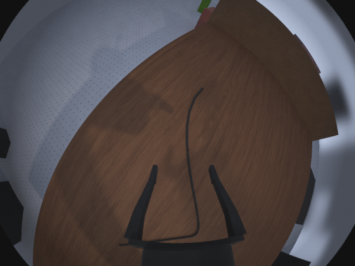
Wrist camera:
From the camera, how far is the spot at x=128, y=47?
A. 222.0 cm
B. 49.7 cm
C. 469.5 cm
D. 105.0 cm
D.
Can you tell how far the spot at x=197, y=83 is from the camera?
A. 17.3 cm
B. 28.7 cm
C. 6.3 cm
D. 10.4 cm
B.
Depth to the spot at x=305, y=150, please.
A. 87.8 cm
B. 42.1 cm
B.
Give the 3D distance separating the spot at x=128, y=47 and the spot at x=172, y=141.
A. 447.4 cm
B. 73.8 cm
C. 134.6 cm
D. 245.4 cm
C.
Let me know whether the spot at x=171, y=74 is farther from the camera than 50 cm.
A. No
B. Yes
A.
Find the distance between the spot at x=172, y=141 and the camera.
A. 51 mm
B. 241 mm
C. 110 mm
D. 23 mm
B.
